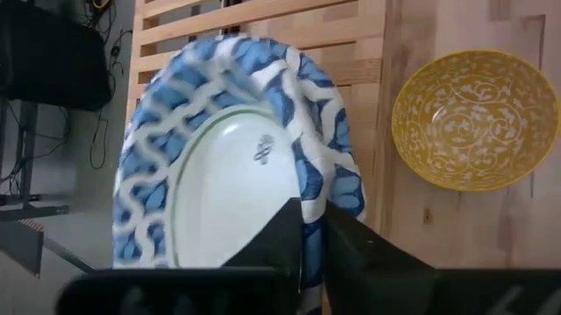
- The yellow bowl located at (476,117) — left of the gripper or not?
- No.
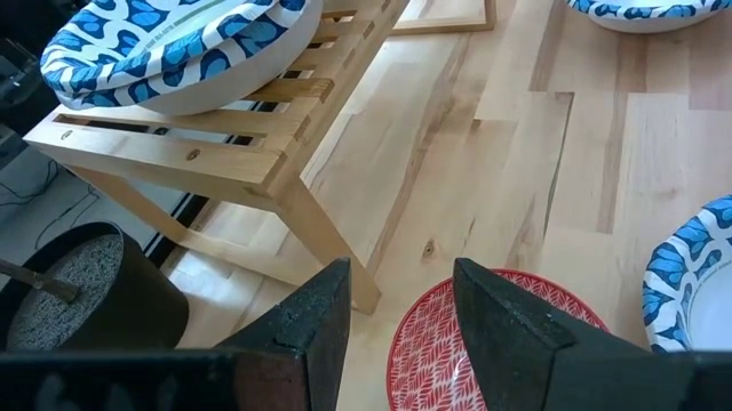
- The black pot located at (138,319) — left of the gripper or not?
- Yes.
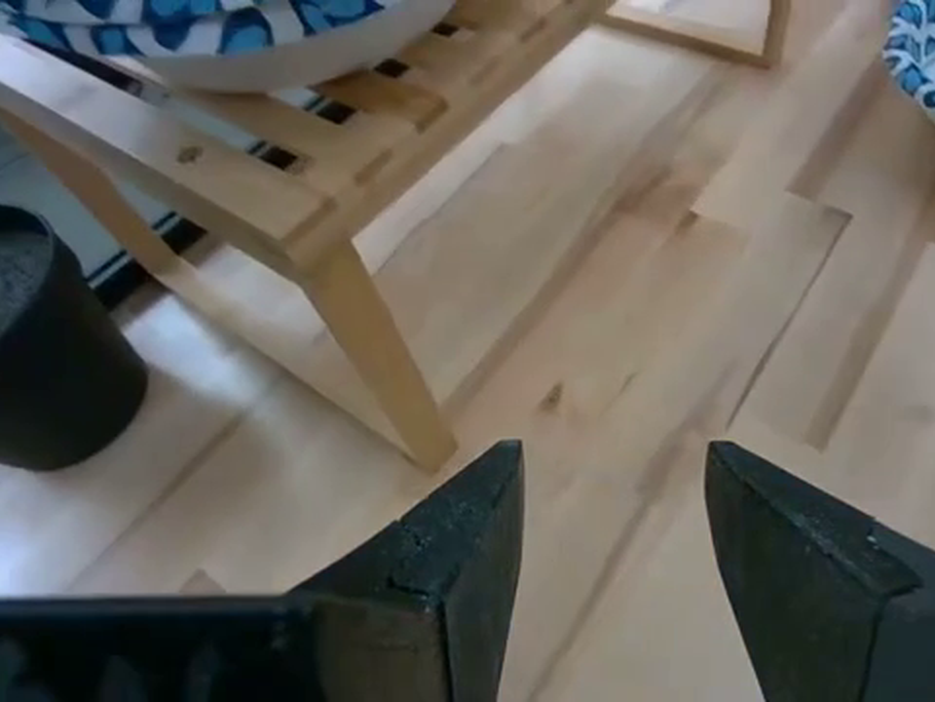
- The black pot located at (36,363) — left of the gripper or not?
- Yes.
